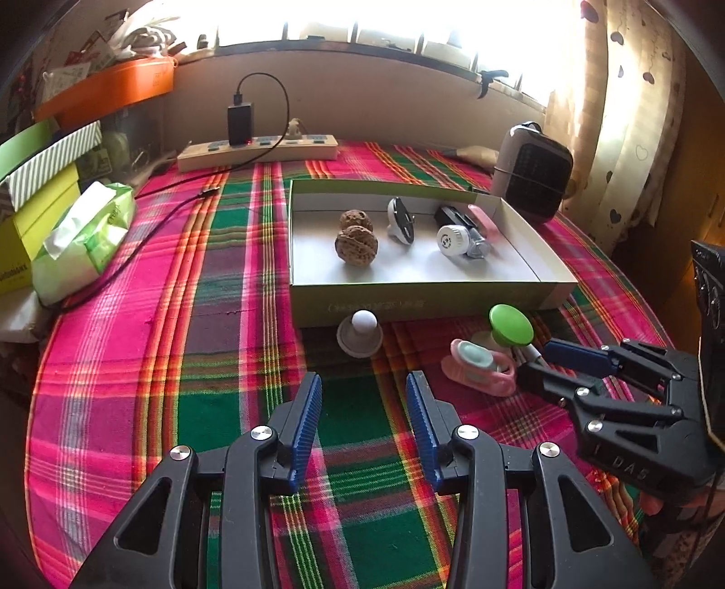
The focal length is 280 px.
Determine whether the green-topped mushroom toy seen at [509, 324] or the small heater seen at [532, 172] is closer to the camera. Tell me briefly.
The green-topped mushroom toy is nearer the lens.
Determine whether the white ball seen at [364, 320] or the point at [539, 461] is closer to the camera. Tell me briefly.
The point at [539, 461] is nearer the lens.
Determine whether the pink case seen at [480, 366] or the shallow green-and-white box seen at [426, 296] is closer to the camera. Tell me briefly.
The pink case is nearer the lens.
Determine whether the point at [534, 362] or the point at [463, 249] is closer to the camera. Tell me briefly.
The point at [534, 362] is nearer the lens.
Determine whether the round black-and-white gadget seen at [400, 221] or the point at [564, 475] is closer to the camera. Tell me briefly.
The point at [564, 475] is nearer the lens.
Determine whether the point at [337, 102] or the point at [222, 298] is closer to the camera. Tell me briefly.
The point at [222, 298] is nearer the lens.
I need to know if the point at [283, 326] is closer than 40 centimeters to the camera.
yes
